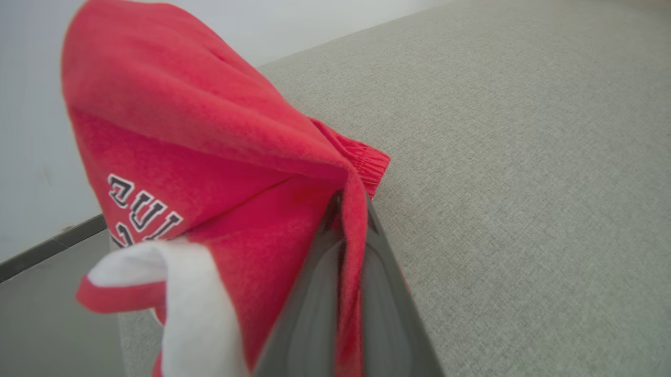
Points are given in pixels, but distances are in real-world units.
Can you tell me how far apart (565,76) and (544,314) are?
0.291m

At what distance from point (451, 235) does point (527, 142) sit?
0.411ft

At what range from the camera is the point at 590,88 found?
26.8cm

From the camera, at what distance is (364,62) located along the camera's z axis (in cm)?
34.8

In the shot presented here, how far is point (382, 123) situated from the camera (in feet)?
0.853

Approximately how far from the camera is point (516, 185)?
0.200 meters

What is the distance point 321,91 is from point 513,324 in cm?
29.0

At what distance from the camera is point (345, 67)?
13.48 inches

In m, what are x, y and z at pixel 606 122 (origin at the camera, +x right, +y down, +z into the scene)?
(0.256, -0.083, 0.235)

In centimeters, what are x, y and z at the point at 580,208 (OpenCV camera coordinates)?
(17.7, -0.1, 18.4)

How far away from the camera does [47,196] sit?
52.7 cm

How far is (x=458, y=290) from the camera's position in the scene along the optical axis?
0.159m

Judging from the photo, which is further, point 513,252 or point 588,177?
point 588,177

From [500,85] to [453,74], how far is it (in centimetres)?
5.4

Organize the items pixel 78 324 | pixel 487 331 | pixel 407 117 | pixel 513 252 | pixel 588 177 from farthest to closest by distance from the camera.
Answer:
pixel 78 324 > pixel 407 117 > pixel 588 177 > pixel 513 252 > pixel 487 331

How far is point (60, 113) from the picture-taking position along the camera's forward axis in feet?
1.499

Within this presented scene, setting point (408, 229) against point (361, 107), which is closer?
point (408, 229)

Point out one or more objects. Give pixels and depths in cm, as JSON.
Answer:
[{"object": "seat", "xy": [525, 157], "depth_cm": 21.6}]
